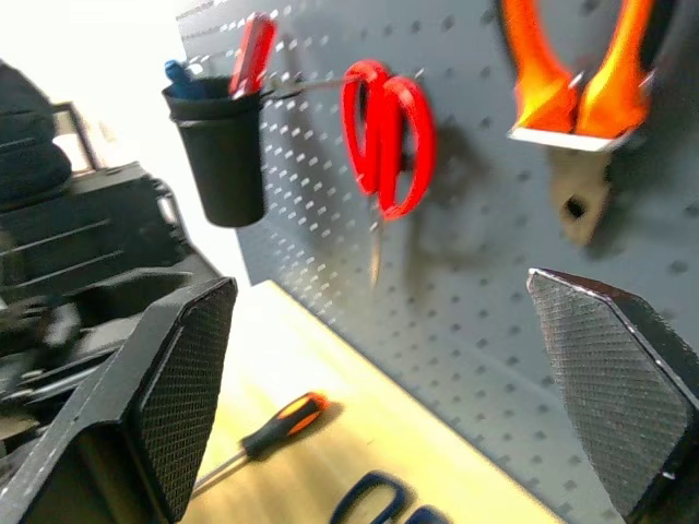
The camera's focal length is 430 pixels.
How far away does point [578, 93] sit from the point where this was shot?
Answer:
17.8 centimeters.
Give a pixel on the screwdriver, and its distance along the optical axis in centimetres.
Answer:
[267, 431], 37.0 centimeters
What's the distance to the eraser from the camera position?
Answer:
Not in view.
